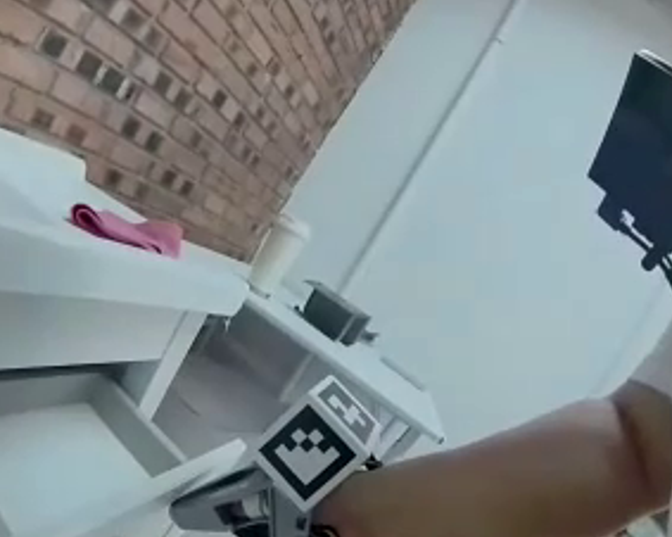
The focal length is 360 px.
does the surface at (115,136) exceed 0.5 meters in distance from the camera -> Yes.
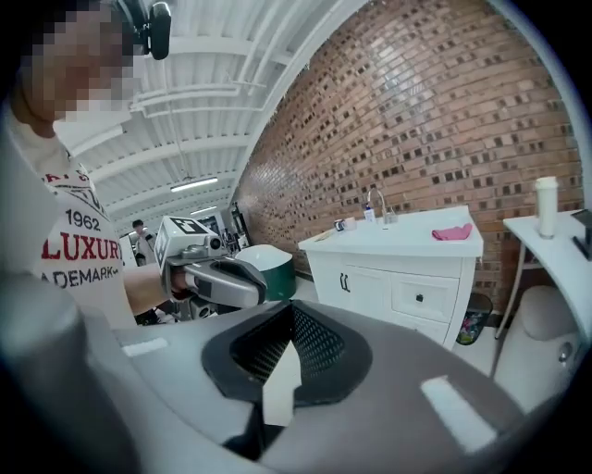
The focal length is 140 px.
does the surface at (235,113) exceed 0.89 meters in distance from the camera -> Yes.
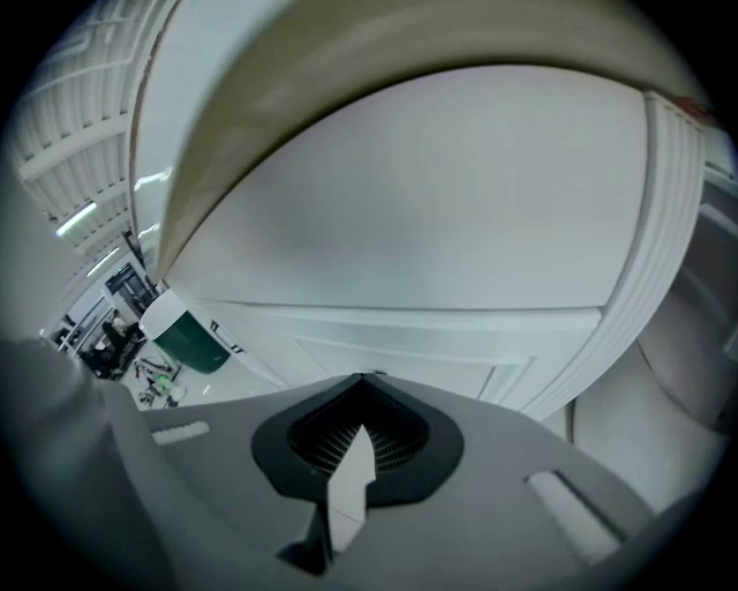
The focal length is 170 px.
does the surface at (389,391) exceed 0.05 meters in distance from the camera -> Yes.
